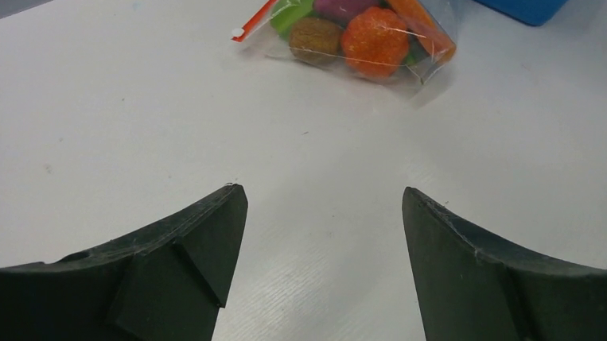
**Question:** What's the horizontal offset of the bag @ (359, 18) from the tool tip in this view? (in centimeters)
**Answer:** Right by 3.2 centimeters

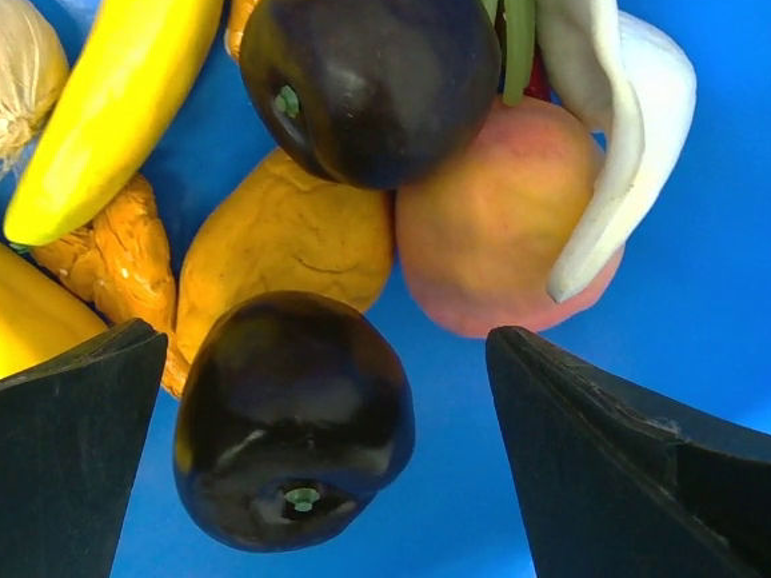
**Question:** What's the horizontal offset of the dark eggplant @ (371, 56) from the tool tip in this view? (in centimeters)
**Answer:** Right by 1.1 centimeters

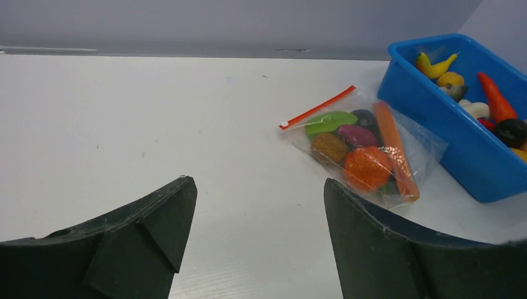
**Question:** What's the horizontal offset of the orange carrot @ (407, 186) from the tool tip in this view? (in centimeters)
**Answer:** Right by 22.6 centimeters

